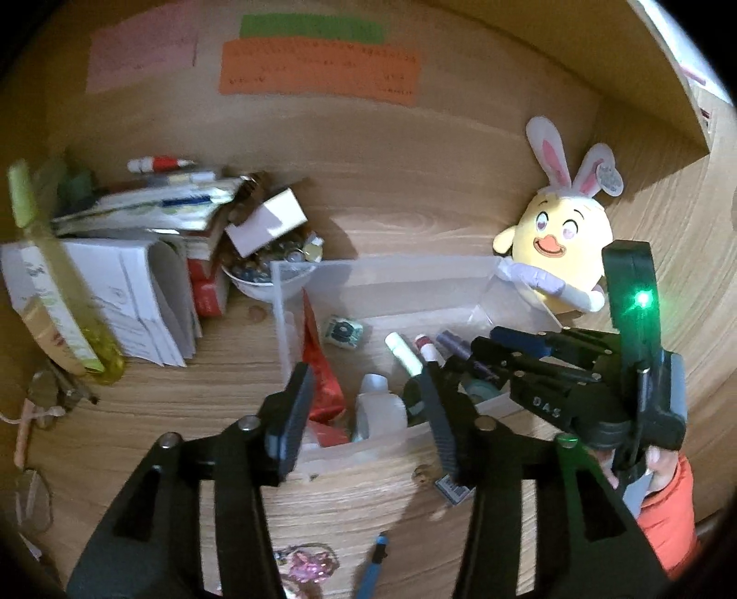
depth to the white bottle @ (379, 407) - 17.4 cm
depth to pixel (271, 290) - 25.4 cm
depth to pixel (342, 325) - 27.4 cm
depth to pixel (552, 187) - 32.0 cm
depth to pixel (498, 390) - 23.6 cm
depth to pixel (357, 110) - 25.5 cm
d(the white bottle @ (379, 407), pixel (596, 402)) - 13.3 cm
